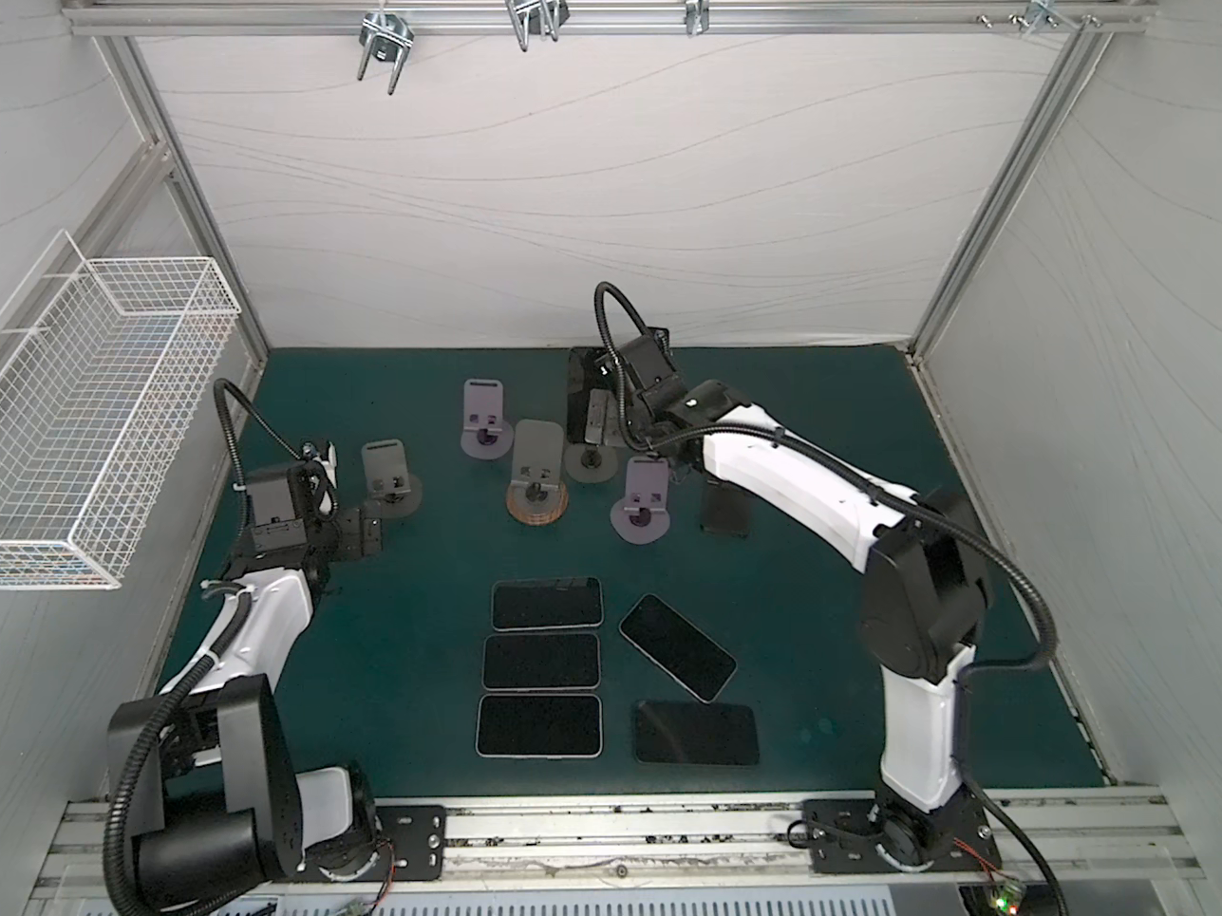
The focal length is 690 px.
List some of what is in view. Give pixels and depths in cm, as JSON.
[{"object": "back left phone", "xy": [584, 604], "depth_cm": 91.9}, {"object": "black phone", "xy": [667, 734], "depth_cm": 104.9}, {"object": "pink-edged phone", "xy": [572, 662], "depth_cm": 89.1}, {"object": "white-edged phone", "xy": [552, 726], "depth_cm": 83.3}, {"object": "silver-edged phone", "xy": [650, 627], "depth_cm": 91.0}, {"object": "wooden base phone stand", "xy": [536, 494], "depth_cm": 103.2}]
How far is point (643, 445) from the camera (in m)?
0.68
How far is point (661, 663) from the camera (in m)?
0.88
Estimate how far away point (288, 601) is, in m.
0.59
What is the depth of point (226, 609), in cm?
56.2
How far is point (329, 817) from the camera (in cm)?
61.5
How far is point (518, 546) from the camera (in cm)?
101.6
